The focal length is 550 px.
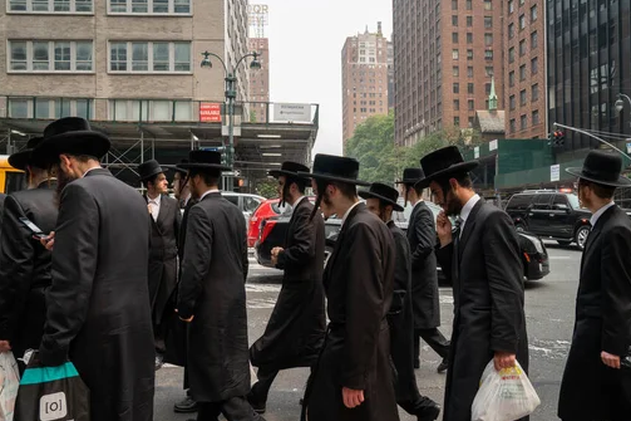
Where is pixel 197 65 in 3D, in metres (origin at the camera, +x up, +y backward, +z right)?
(8.96, -33.99, -7.32)

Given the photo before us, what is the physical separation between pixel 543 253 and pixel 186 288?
9658mm

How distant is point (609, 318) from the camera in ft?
10.9

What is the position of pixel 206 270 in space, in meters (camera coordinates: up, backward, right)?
(-0.45, -4.05, -0.81)

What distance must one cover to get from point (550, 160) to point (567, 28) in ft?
43.7

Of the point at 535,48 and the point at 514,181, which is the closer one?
the point at 514,181

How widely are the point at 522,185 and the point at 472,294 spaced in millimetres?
49626

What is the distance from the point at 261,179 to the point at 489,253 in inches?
2005

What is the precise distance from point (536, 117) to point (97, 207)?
67.3 m

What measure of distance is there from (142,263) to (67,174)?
26.4 inches

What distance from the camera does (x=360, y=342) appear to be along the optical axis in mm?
2806

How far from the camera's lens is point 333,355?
9.69 ft

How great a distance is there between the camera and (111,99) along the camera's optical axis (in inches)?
1330

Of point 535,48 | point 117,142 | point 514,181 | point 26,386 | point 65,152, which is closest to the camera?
point 26,386

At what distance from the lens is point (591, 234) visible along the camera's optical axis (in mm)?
3618

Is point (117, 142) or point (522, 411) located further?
point (117, 142)

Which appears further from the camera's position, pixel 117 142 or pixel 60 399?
pixel 117 142

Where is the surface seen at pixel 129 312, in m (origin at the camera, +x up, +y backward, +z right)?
(-0.56, -3.00, -1.01)

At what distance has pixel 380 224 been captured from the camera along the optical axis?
3.02m

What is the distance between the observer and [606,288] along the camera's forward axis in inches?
132

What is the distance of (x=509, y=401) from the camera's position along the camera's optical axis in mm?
2877

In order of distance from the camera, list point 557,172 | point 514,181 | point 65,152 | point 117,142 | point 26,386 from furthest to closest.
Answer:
point 514,181, point 557,172, point 117,142, point 65,152, point 26,386

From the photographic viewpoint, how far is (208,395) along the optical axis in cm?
399
